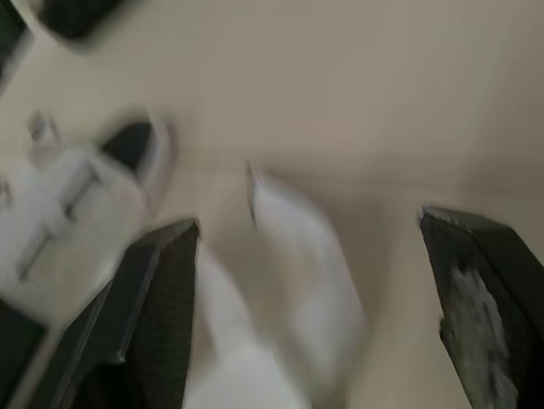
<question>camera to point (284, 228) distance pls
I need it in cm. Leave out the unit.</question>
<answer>22.1</answer>
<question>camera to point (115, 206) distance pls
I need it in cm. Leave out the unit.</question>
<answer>28.6</answer>
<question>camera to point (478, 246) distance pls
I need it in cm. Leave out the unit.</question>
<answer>7.3</answer>
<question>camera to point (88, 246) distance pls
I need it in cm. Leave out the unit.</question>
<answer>28.0</answer>
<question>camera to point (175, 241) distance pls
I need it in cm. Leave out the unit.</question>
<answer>8.6</answer>
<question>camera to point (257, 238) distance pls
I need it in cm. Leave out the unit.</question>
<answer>22.9</answer>
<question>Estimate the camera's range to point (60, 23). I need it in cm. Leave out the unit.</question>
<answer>45.6</answer>
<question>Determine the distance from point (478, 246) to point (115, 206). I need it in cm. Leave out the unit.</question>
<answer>24.7</answer>
